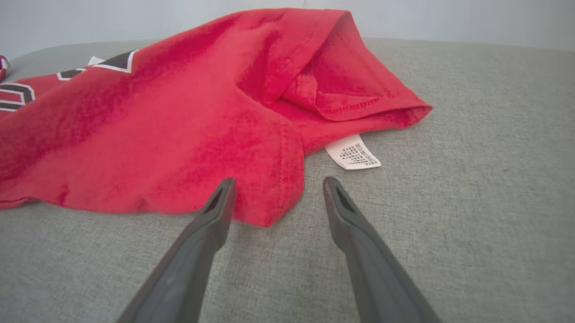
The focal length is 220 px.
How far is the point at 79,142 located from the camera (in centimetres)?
15.3

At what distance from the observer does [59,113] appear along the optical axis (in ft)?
0.48

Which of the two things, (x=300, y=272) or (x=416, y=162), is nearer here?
(x=300, y=272)

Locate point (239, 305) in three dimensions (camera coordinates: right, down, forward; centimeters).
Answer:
(-2.2, 6.8, 10.4)

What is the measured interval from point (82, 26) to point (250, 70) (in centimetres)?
70.0

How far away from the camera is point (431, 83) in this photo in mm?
188

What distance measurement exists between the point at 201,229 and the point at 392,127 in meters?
0.13

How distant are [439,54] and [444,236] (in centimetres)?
20.4

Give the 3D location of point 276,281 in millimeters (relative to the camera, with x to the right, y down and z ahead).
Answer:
(-5, 59, 108)

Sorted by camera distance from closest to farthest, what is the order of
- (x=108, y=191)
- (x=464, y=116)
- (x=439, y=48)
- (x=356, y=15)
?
1. (x=108, y=191)
2. (x=464, y=116)
3. (x=439, y=48)
4. (x=356, y=15)

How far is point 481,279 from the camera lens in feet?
0.32

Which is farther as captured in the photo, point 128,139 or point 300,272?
point 128,139

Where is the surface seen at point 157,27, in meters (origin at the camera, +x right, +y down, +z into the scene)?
(-0.299, -0.310, 0.496)

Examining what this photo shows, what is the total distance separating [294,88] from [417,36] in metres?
0.36

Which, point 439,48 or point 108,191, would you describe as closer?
point 108,191

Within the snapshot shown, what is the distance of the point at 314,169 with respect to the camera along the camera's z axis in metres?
0.14

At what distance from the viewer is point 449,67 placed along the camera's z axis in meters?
0.20

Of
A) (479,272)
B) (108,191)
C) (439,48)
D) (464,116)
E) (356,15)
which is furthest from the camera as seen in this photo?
(356,15)

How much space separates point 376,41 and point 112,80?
0.27 metres

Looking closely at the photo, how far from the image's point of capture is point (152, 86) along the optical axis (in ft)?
0.52

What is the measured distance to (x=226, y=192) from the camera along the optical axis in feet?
0.31

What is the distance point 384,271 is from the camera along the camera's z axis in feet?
0.20

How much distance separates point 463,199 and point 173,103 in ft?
0.63
